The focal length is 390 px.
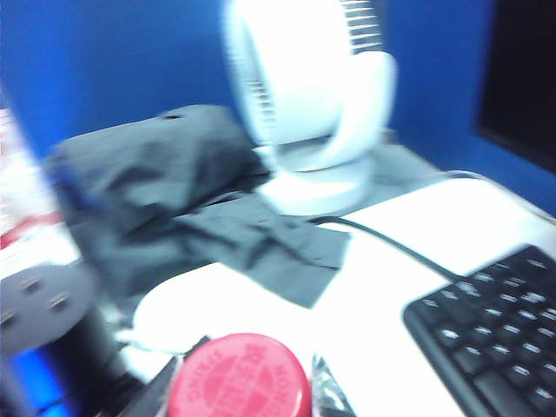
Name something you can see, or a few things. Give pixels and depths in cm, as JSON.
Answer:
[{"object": "red cap", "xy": [241, 376], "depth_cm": 8.6}]

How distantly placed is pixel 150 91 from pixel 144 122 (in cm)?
14.5

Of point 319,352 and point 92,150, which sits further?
point 92,150

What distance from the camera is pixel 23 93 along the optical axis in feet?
1.709

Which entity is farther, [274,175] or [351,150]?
[274,175]

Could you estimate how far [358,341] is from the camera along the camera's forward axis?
1.162ft

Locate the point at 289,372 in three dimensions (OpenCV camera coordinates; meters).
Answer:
(0.001, 0.036, 0.087)

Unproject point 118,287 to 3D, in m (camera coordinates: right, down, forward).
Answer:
(-0.188, 0.093, 0.454)

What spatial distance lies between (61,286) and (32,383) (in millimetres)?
47

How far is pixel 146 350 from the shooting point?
1.228 feet

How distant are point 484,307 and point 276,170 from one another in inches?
13.51

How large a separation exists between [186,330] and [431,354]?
0.221m

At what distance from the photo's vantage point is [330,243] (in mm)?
444

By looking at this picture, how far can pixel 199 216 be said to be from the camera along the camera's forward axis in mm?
447

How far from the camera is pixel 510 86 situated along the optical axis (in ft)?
1.019

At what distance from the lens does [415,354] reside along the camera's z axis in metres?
0.339

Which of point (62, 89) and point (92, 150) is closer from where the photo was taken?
point (92, 150)

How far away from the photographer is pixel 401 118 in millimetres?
707
